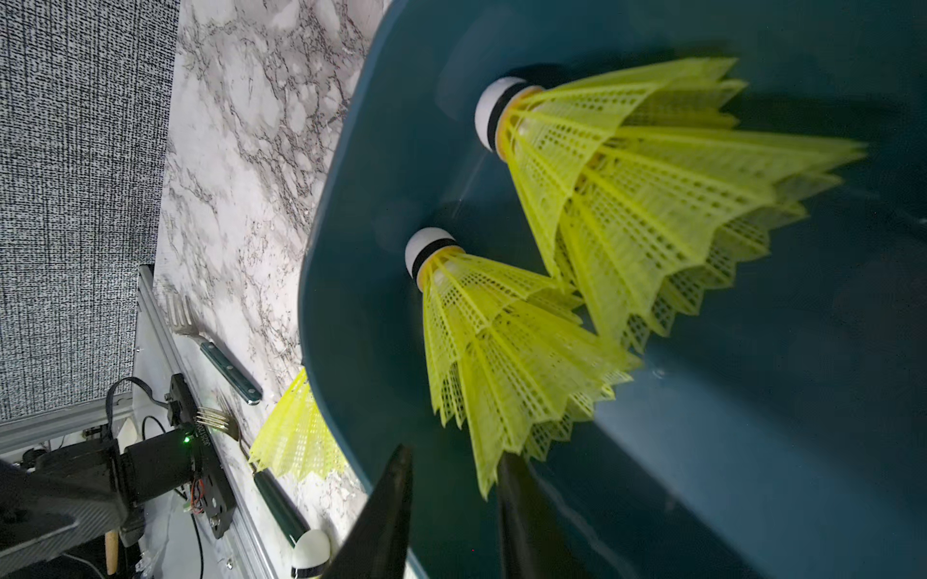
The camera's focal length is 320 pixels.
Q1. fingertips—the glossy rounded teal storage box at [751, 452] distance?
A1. 3.7 inches

